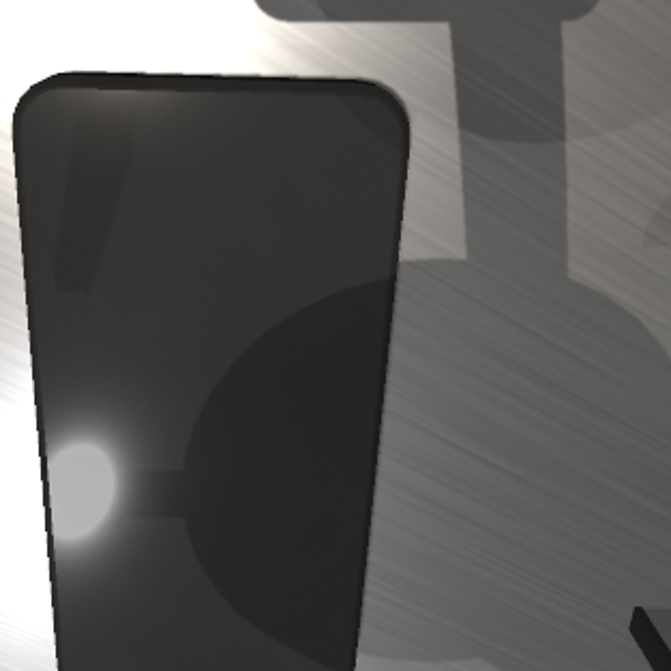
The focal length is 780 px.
Which has more distance from the camera: the phone near (x=209, y=371) or pixel (x=24, y=20)?
Answer: the phone near (x=209, y=371)
Say how much deeper pixel (x=279, y=560) sits than pixel (x=346, y=198). Don't use digits.
Answer: thirty-three millimetres
Compute the norm of the vector from the phone near (x=209, y=371) to pixel (x=346, y=198). Don't use digits.
Answer: forty-two millimetres
From where this photo was taken, how far away is pixel (x=63, y=496)? Don't use digits.
Answer: one hundred fifty-seven millimetres
